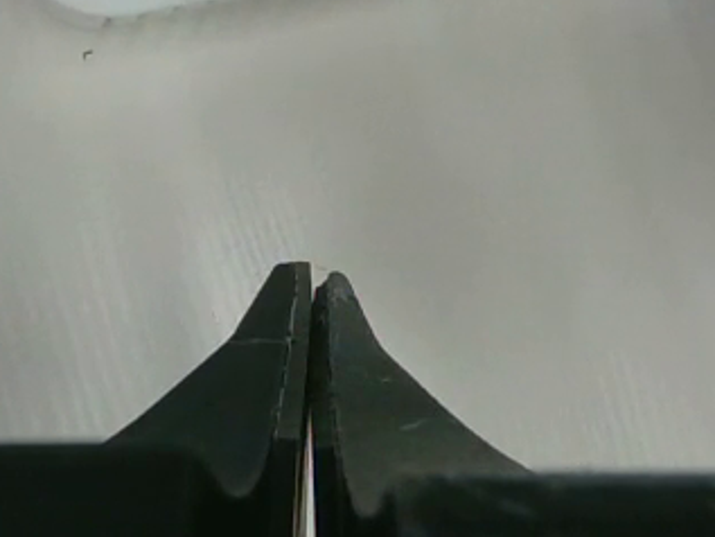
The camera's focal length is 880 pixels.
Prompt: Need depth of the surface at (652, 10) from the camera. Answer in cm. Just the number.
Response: 30.2

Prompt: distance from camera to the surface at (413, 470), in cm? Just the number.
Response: 7.4

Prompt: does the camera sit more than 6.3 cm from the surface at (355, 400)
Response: Yes.

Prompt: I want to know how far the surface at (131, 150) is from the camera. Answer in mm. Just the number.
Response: 220

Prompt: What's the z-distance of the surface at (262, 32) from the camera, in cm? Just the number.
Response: 23.9

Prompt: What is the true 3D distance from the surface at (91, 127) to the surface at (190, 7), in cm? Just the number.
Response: 4.3

